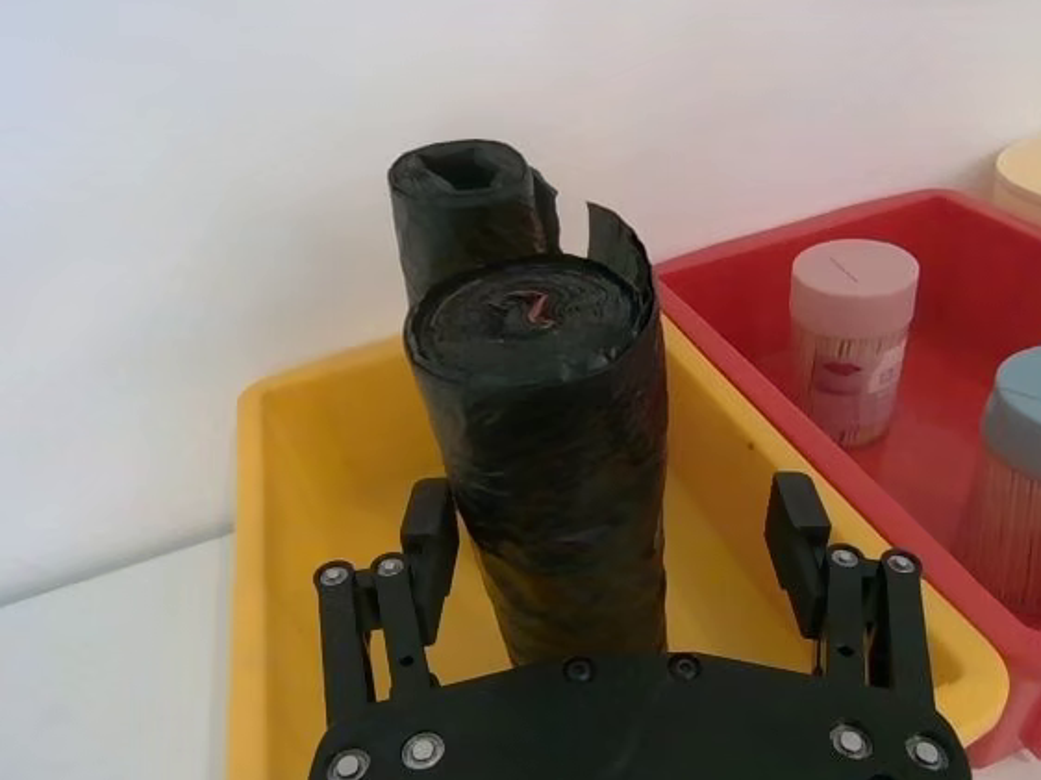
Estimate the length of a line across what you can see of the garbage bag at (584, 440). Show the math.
True span ≈ 4.5 cm
Opposite edges: (450, 482), (666, 415)
Apparent span = sqrt((666 - 450)^2 + (482 - 415)^2) = 226 px
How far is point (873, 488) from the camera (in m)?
0.224
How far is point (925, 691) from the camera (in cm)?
11.0
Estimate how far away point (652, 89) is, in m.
0.301
